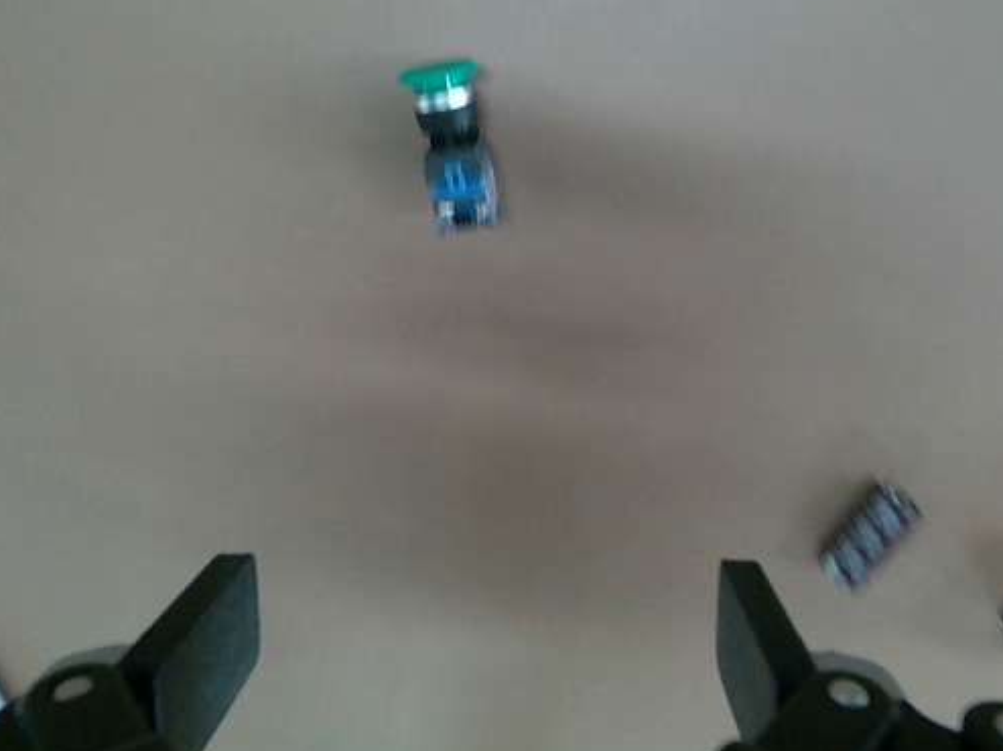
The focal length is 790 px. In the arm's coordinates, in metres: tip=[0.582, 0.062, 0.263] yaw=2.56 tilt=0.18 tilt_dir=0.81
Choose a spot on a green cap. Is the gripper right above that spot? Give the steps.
Green cap: pixel (435, 78)
Spot straight below the gripper: (537, 258)
Error right in the image ≈ -0.044 m
Error up in the image ≈ 0.097 m
Image right, in the arm's axes = (cos(yaw), sin(yaw)) = (cos(2.56), sin(2.56)) = (-0.836, 0.549)
Image up, in the arm's axes = (-sin(yaw), cos(yaw)) = (-0.549, -0.836)
Move = error right * image right + error up * image up = -0.044 * (-0.836, 0.549) + 0.097 * (-0.549, -0.836) = (-0.016, -0.105) m
New position = tip + move = (0.582, 0.062) + (-0.016, -0.105) = (0.566, -0.043) m
Distance to move = sqrt((-0.016)^2 + (-0.105)^2) = 0.106 m
Lined up (within 0.02 m)? 0.106 >= 0.02, so no
